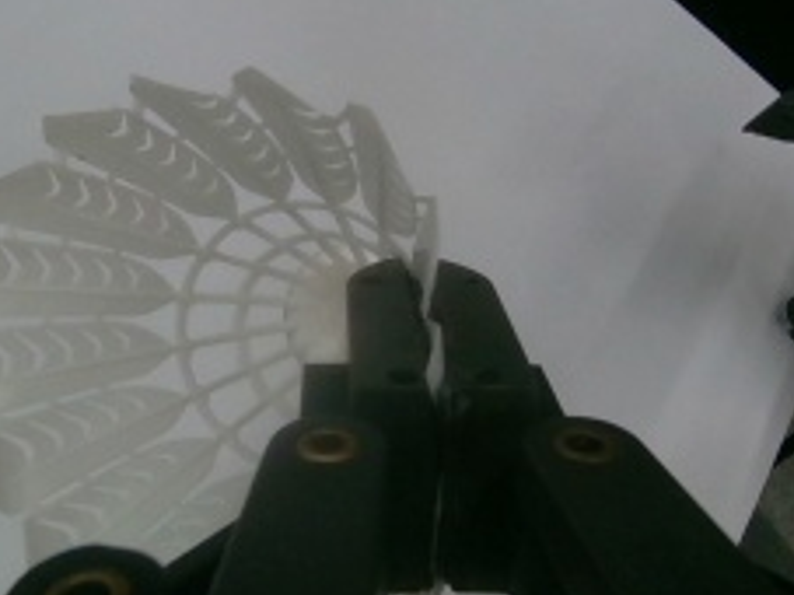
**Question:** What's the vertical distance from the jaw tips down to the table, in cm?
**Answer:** 19.2

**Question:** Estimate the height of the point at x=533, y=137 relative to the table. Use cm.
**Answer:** 0.0

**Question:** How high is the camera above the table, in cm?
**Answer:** 29.0

